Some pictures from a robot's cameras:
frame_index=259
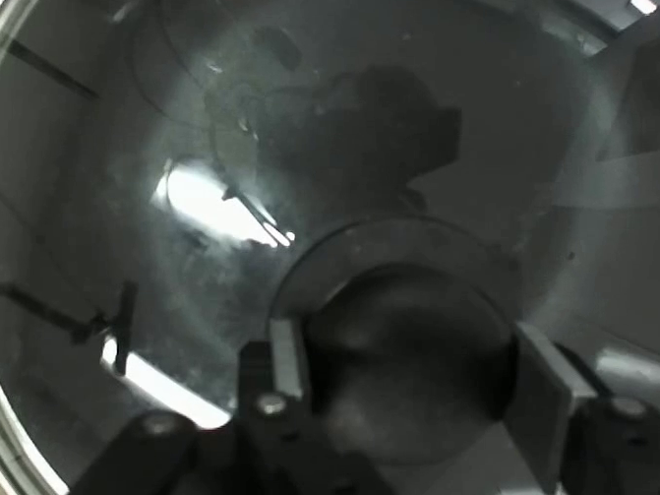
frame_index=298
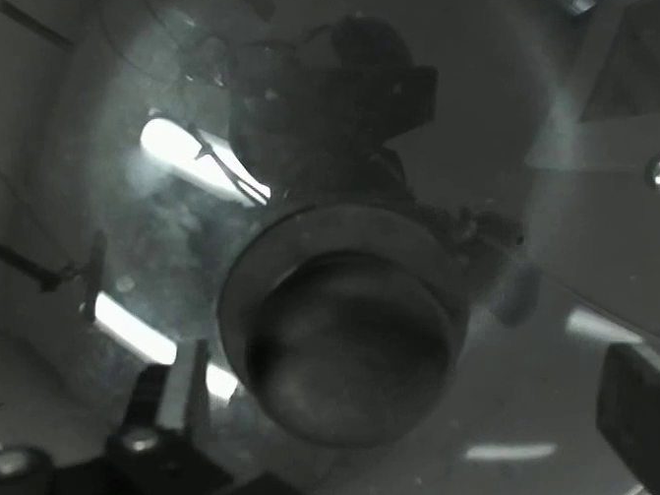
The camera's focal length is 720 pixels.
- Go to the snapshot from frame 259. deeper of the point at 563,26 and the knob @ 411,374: point at 563,26
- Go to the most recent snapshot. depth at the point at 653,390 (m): 0.15
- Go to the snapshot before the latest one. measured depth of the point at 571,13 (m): 0.22
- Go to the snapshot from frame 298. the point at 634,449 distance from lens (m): 0.15
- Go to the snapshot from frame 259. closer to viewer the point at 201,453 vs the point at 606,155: point at 201,453
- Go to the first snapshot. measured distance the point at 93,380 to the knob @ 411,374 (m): 0.11
